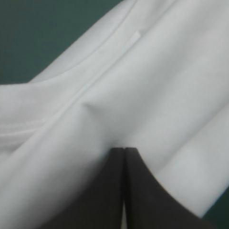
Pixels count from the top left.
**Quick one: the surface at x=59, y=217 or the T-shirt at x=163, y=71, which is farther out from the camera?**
Between the T-shirt at x=163, y=71 and the surface at x=59, y=217, the greater distance from the camera belongs to the T-shirt at x=163, y=71.

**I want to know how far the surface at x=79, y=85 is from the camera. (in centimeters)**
From where the picture was taken, the surface at x=79, y=85 is about 12.1 centimeters away.

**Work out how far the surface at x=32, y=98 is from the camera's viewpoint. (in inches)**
The estimated depth of the surface at x=32, y=98 from the camera is 4.7 inches.

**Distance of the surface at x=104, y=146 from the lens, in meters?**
The surface at x=104, y=146 lies at roughly 0.120 meters from the camera.

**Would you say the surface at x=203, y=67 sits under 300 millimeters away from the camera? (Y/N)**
Y

